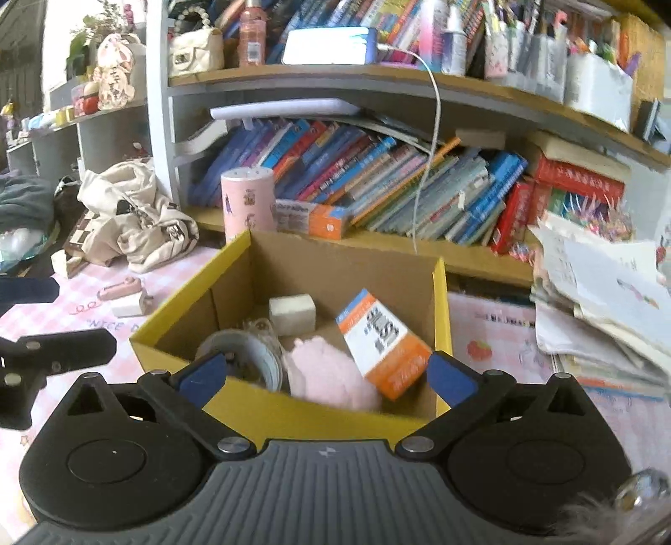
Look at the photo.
the surface at (365, 16) → the surface at (273, 293) length:
47.1 cm
the surface at (212, 73) depth estimate:
42.3 cm
the surface at (232, 218) distance from viewpoint:
45.2 cm
viewer distance to the surface at (365, 16):
37.4 cm
